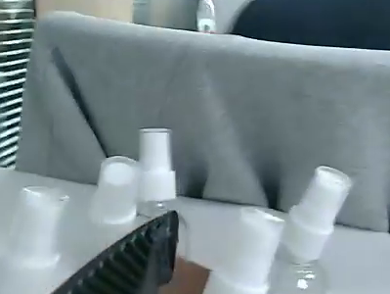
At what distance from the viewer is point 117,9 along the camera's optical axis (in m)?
1.256

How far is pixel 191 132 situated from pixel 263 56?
0.116m

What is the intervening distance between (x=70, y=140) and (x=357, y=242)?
1.152 ft

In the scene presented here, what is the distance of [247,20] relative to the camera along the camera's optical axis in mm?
700

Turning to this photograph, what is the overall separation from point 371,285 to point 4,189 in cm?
44.4

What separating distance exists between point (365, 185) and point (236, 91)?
15.9cm

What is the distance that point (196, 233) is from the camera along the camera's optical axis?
1.527 ft

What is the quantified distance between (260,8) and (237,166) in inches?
12.66

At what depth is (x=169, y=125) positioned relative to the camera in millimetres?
492

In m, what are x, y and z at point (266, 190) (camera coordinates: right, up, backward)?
(0.080, -0.049, -0.485)

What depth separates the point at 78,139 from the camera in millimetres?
540

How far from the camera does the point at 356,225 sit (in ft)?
1.515

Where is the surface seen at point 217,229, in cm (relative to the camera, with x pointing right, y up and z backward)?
(2.4, -8.9, -47.3)

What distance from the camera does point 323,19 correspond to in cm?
64.4

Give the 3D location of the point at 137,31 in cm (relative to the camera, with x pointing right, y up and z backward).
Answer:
(-6.1, 12.2, -47.5)

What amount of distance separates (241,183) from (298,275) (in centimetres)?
25.1

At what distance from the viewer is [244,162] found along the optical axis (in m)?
0.474

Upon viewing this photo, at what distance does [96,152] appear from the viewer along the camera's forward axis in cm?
53.6
